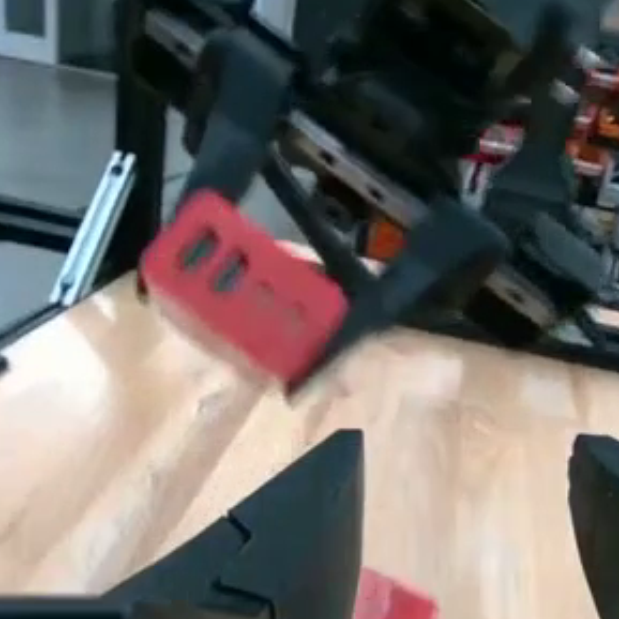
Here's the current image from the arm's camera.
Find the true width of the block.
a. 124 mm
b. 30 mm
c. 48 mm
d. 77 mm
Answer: b
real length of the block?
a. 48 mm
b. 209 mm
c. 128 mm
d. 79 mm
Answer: a
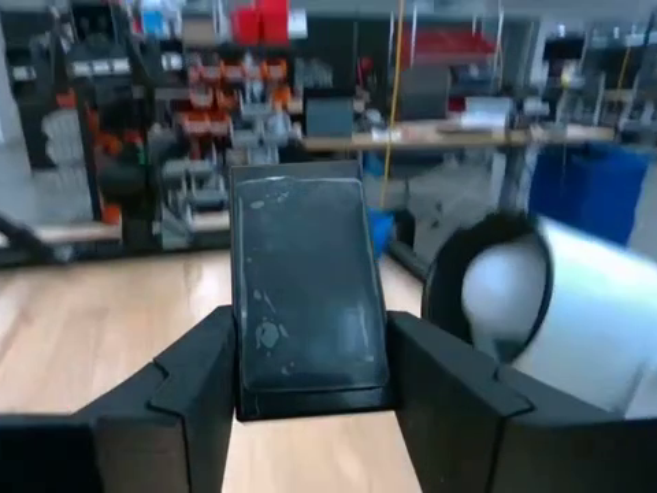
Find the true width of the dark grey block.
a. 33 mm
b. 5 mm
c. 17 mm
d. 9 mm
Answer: a
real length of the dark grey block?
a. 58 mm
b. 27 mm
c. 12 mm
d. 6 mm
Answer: a
